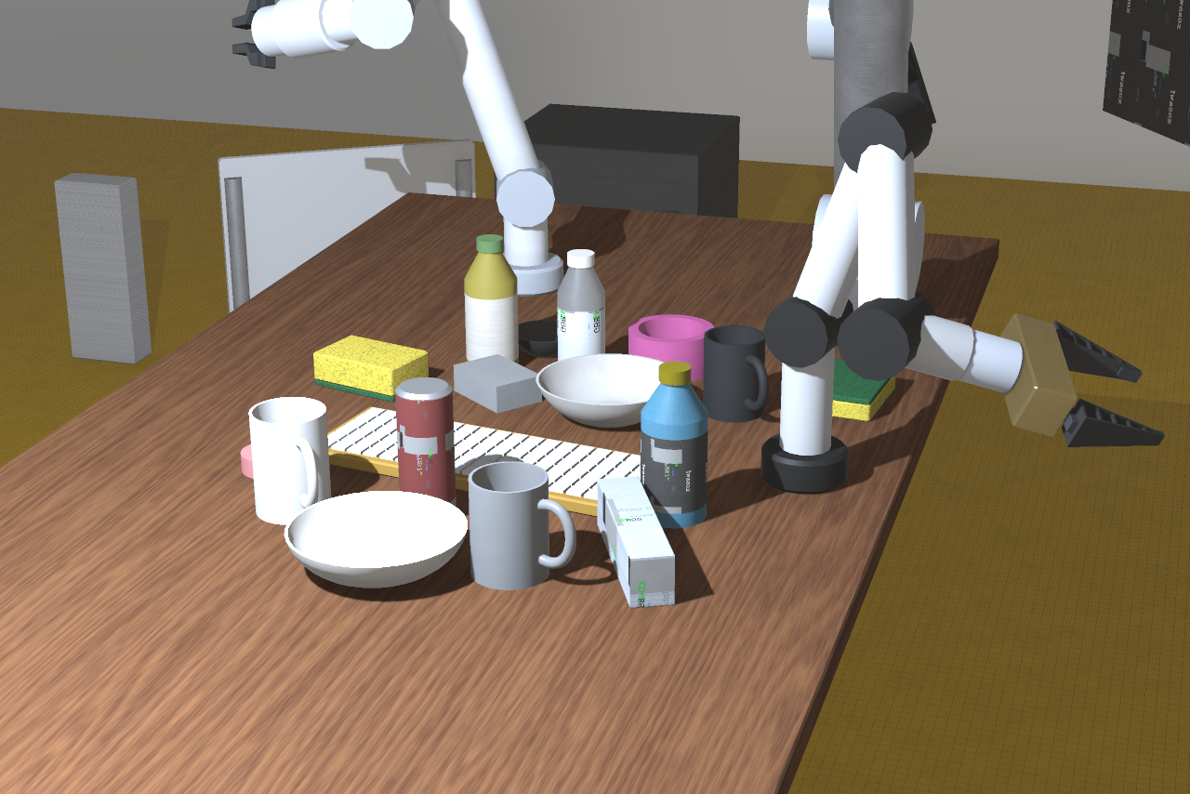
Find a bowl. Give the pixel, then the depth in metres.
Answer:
(376, 537), 1.832 metres

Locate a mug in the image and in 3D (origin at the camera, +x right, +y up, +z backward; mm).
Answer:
(734, 374), at (148, 24, -2095)

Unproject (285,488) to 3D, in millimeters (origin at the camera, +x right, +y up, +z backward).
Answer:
(-290, -86, -1863)

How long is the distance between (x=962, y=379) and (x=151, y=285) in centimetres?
392.0

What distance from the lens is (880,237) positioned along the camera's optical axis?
1.744 metres

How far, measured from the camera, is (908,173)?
1.781 m

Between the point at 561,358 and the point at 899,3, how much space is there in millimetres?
538

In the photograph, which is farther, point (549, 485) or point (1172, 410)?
point (1172, 410)

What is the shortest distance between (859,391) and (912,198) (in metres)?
0.393

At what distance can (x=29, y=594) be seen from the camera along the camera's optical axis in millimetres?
1743

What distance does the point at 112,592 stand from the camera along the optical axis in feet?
5.729

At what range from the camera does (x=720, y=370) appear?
2098mm

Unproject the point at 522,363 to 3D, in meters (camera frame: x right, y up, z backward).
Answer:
(-0.083, 0.039, -2.290)

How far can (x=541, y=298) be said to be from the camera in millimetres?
2510

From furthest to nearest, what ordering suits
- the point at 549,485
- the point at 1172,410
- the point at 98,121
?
the point at 98,121, the point at 1172,410, the point at 549,485

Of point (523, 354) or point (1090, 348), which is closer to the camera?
point (1090, 348)

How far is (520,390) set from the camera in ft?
7.062

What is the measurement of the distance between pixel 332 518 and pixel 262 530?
80 mm

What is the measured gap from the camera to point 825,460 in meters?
1.929
